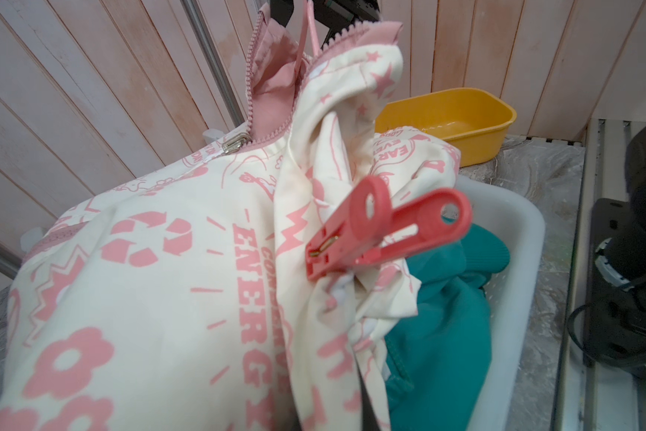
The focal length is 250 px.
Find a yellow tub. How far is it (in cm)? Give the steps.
Location: (464, 116)
Edge pixels: (402, 99), (502, 140)
Apparent size = sqrt((502 - 402)**2 + (140 - 99)**2) = 108 px
True size ~ 18.8 cm
Depth = focal length * true size / apparent size = 250 * 18.8 / 108 = 43.5 cm
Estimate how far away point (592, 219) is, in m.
0.295
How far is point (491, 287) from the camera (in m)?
0.181
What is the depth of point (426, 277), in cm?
16.0
